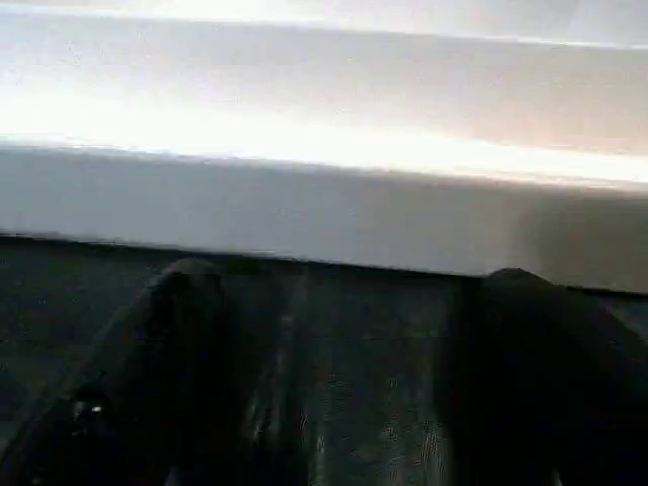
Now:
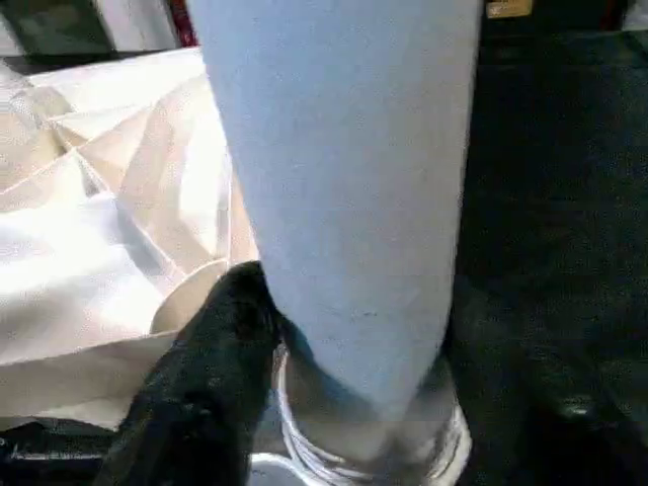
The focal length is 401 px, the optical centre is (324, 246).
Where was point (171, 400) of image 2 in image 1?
on the gripper
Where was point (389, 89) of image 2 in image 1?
moved
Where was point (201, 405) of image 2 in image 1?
on the gripper
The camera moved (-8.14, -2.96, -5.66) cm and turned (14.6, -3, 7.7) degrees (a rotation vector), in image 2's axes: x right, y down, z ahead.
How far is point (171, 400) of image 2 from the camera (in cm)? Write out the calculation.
In image 1: it moves with the camera, so can't triangulate
Depth ≈ 5.8 cm
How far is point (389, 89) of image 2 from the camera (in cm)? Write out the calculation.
In image 1: it moved, so can't triangulate
Depth ≈ 4.8 cm
